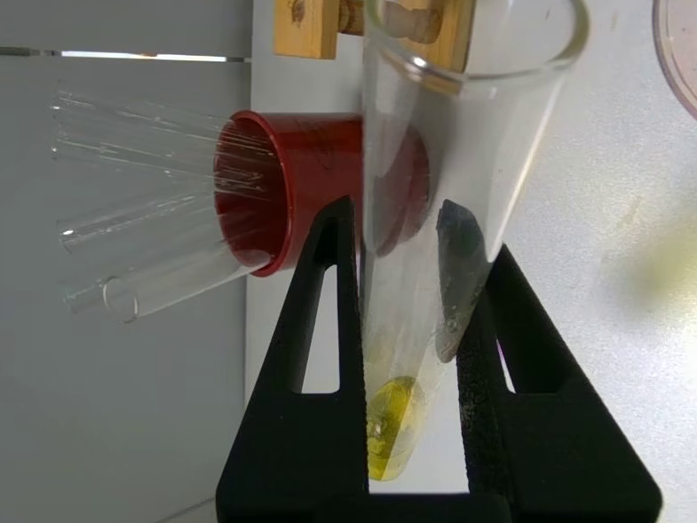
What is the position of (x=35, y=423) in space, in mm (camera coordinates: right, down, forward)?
(-242, 124, 445)

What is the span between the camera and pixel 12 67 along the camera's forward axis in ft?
1.161

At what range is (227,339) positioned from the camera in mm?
523

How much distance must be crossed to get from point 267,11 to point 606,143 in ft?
0.904

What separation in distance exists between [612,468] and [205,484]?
560 millimetres

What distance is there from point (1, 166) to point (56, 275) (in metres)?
0.086

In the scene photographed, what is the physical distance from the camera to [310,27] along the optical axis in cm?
22.2

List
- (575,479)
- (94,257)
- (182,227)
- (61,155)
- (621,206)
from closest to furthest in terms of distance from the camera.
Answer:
1. (575,479)
2. (621,206)
3. (61,155)
4. (94,257)
5. (182,227)

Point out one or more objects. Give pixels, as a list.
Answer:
- little yellow liquid (392, 427)

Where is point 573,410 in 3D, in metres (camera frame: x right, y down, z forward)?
(0.030, 0.020, 0.078)

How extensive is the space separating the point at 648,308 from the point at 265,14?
32.1 centimetres

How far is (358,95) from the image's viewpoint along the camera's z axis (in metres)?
0.341

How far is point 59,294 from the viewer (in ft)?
1.382

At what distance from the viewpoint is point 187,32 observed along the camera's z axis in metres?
0.408

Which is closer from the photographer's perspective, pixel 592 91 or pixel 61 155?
pixel 592 91

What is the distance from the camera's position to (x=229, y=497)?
0.070 m

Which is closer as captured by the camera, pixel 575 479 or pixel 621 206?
pixel 575 479

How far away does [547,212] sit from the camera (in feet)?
0.825
